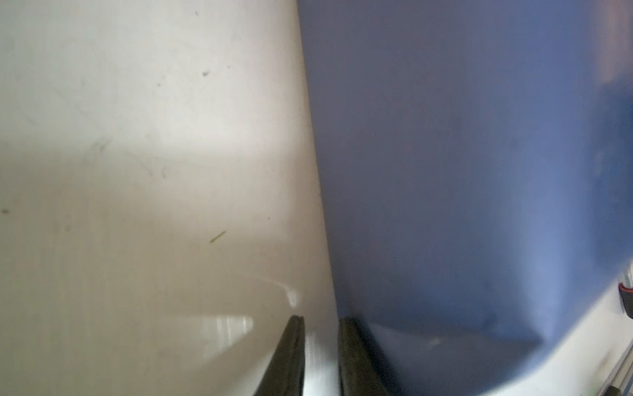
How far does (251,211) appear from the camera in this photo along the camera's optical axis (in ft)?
0.30

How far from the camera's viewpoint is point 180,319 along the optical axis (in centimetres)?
8.2

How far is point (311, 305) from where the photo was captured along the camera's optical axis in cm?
10.7

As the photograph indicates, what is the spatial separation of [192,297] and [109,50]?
7.5 centimetres

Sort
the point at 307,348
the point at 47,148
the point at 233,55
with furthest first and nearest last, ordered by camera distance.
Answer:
the point at 307,348 > the point at 233,55 > the point at 47,148

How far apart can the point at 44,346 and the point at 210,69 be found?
88mm

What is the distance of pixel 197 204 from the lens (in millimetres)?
83

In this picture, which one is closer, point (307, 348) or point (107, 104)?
point (107, 104)

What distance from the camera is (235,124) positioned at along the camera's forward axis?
0.09 meters

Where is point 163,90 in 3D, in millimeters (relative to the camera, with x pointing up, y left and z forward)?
(32, 48, 76)

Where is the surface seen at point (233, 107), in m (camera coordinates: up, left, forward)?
(0.030, 0.030, 0.086)

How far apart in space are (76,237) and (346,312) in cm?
9.8

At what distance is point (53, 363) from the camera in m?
0.07

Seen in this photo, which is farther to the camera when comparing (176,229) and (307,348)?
(307,348)

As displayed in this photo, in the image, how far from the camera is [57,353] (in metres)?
0.07

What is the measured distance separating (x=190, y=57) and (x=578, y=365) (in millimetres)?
471

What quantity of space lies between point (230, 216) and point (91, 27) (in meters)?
0.06

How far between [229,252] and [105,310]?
3.7 centimetres

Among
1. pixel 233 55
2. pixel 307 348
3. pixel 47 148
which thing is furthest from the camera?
pixel 307 348

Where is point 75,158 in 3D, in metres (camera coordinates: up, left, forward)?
(0.010, 0.067, 0.067)

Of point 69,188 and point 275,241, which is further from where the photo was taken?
point 275,241

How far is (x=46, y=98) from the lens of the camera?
64 mm

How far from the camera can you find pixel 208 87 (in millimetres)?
82
